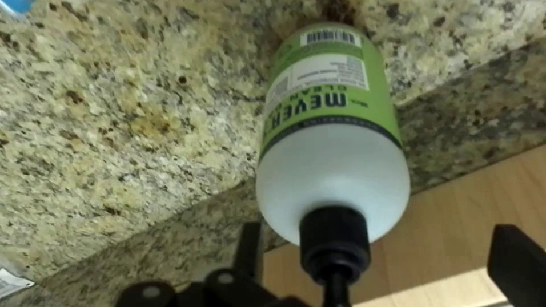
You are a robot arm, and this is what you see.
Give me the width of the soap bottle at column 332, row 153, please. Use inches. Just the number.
2.3
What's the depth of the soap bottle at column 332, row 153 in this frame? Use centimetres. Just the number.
15.8
